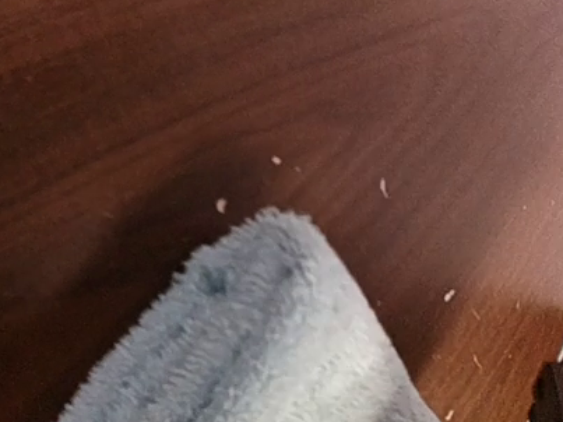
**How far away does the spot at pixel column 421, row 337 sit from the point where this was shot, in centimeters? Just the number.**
17.7

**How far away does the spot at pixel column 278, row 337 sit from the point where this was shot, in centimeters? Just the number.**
9.2

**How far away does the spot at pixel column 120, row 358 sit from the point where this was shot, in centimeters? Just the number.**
9.3

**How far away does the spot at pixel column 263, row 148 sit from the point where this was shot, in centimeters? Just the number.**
12.0

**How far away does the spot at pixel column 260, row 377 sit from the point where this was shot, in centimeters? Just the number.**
9.2

